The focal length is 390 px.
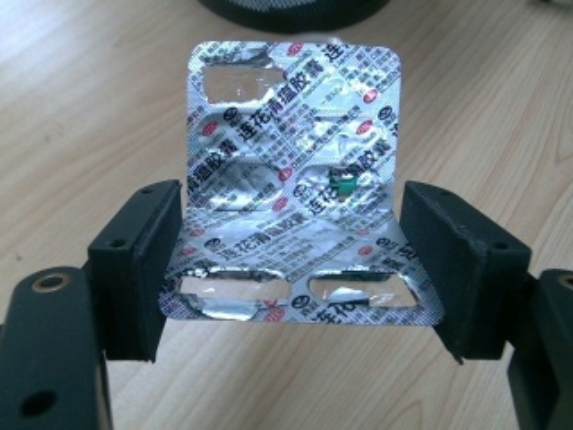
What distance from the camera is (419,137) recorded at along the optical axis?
0.259 metres

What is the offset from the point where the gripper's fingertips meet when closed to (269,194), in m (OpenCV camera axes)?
(-0.010, -0.009, 0.014)

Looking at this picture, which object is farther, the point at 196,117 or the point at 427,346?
the point at 427,346

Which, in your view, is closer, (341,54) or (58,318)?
(58,318)

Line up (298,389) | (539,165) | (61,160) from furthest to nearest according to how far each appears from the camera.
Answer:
1. (539,165)
2. (61,160)
3. (298,389)

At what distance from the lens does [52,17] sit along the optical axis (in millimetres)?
282

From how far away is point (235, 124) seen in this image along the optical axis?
12.4cm

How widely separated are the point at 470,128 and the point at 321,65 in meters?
0.180

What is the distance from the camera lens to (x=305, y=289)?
90 millimetres

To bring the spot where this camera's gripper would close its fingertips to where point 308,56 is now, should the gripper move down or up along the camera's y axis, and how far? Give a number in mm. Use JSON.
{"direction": "up", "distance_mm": 52}

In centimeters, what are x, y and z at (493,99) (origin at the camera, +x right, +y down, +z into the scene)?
(14.4, -8.1, 27.7)

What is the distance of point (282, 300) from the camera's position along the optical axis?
0.089 meters

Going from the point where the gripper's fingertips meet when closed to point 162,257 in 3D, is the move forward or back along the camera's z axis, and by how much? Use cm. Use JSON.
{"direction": "back", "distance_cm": 2.4}

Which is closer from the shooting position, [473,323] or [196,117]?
[473,323]

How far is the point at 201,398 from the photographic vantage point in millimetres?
186

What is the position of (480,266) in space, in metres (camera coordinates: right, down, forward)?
(0.037, 0.010, 0.076)

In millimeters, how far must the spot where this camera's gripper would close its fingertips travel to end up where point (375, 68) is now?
55

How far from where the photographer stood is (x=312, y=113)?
124 millimetres

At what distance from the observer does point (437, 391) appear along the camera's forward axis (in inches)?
7.67

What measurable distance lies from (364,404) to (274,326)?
0.186 ft

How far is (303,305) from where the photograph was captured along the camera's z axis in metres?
0.089

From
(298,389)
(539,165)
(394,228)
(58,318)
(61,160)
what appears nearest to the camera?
(58,318)

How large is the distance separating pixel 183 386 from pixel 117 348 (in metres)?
0.125

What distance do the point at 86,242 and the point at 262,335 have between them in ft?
0.364

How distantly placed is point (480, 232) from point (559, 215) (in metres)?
0.202

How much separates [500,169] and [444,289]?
0.197 m

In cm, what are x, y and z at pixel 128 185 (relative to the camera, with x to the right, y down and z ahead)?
(-9.5, -1.8, 22.9)
